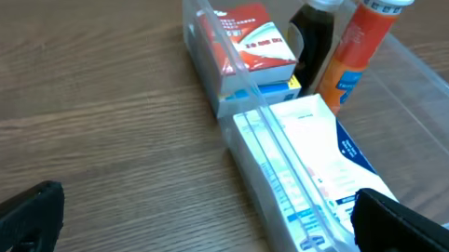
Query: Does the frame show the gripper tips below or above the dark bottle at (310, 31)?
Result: below
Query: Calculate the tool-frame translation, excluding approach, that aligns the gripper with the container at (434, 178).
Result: right 20.0 cm, down 11.2 cm
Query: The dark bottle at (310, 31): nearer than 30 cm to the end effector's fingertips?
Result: yes
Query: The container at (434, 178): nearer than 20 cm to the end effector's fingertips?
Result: no
